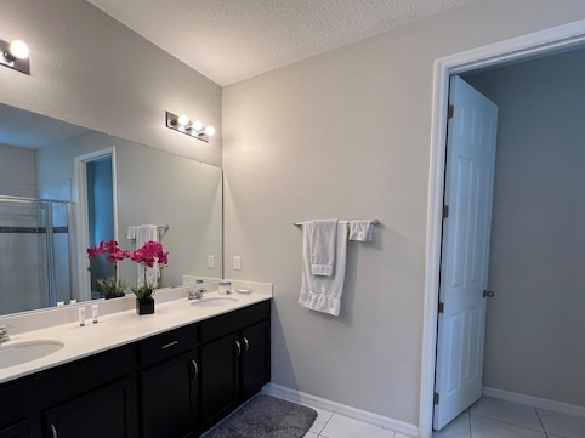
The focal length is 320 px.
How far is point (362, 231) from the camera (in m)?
2.197
